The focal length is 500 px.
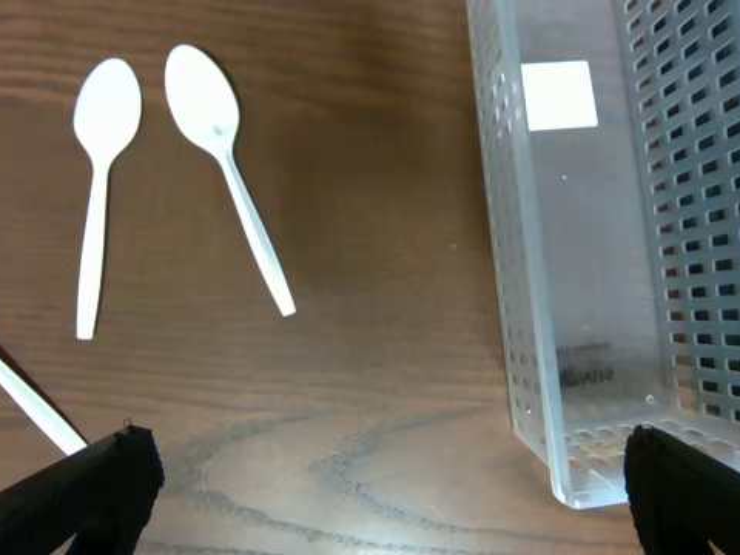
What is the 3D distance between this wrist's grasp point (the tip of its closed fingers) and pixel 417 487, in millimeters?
226

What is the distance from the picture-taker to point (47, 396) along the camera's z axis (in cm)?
29.1

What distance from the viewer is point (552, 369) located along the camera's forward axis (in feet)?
0.733

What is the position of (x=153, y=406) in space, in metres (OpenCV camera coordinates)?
(-0.126, 0.075, 0.294)

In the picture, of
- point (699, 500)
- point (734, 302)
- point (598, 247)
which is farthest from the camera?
point (598, 247)

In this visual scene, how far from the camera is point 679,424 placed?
0.955 feet

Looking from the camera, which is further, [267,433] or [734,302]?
[267,433]

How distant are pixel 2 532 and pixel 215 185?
0.264 metres

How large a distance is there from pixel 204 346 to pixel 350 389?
9.0 centimetres

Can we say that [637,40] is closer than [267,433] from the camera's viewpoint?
No

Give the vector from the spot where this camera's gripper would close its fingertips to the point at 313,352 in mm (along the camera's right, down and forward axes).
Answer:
(-36, 11, 207)

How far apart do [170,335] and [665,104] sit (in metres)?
0.328

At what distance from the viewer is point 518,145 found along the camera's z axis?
0.755ft

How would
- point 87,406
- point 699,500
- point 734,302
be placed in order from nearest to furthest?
point 699,500 → point 734,302 → point 87,406

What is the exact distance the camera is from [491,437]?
30.5cm

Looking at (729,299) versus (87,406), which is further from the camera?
(87,406)

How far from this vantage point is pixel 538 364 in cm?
22.6

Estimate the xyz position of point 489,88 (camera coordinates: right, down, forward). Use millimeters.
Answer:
(70, -111, 291)

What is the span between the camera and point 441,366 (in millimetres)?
306

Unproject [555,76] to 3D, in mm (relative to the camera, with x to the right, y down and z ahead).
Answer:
(123, -133, 325)

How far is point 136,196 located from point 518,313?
232mm

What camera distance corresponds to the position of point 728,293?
10.16 inches

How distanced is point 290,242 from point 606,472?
0.691ft

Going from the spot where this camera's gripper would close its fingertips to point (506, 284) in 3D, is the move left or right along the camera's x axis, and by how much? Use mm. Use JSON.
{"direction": "right", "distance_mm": 79}

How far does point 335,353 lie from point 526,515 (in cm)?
15.4

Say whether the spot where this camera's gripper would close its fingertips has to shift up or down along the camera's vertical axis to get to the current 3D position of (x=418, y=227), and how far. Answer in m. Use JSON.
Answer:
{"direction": "up", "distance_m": 0.065}

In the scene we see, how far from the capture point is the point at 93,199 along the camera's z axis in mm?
301
